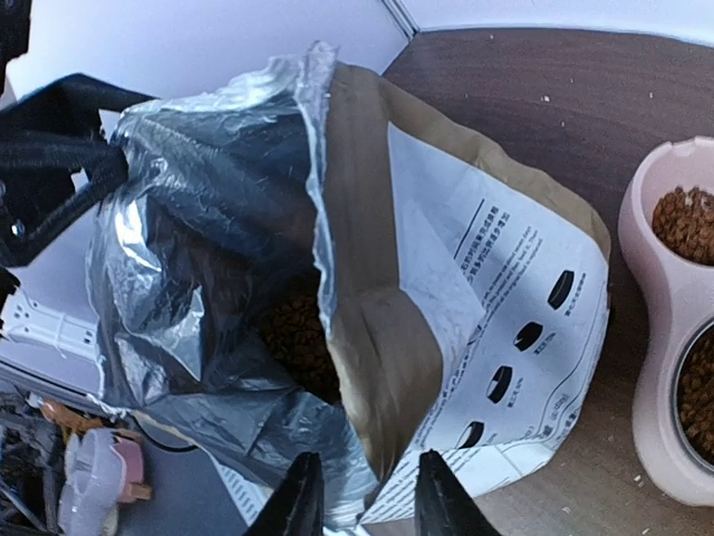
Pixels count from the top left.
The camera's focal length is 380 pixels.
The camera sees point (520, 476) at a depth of 17.4 centimeters.
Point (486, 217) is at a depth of 14.2 centimeters.
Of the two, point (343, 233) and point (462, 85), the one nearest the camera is point (343, 233).
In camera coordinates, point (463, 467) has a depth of 17.2 centimeters.
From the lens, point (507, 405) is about 15.7 centimeters away.
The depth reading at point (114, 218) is 13.5 centimeters.
